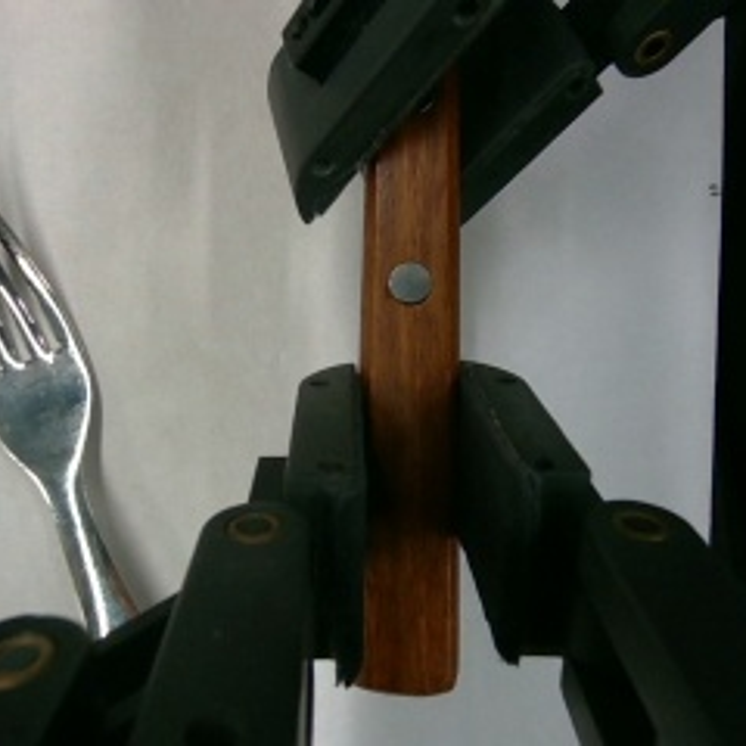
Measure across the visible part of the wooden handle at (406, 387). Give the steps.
Actual size ≈ 1.2 cm
Edges: (364, 387), (454, 388)
Size in pixels = sqrt((454 - 364)^2 + (388 - 387)^2) = 90 px
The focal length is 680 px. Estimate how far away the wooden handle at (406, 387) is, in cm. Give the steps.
Depth = focal length * actual size / size in pixels = 680 * 1.2 / 90 = 9.1 cm
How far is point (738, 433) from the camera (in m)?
0.207
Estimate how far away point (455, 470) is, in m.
0.088
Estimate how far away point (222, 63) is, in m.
0.147
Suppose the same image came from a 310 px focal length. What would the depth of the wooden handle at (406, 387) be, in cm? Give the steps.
Depth = focal length * actual size / size in pixels = 310 * 1.2 / 90 = 4.1 cm
